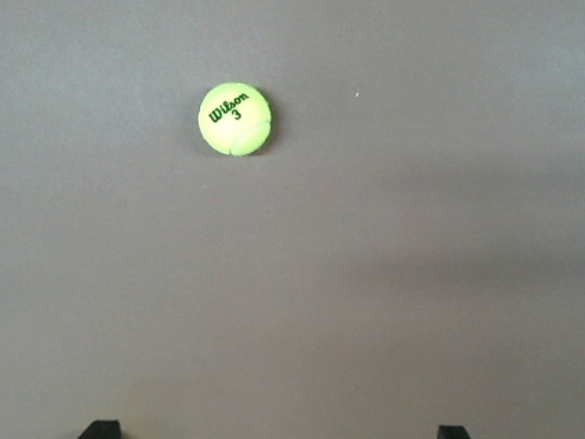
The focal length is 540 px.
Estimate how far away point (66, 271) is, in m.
0.586
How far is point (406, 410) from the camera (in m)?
0.622
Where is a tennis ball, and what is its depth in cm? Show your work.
Location: (233, 112)
Edges: (235, 83), (235, 155)
Size in the image = 155 - 83 = 72 px
True size ≈ 6.5 cm
Depth = focal length × true size / size in the image = 540 × 6.5 / 72 = 48.8 cm
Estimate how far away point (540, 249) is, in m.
0.578
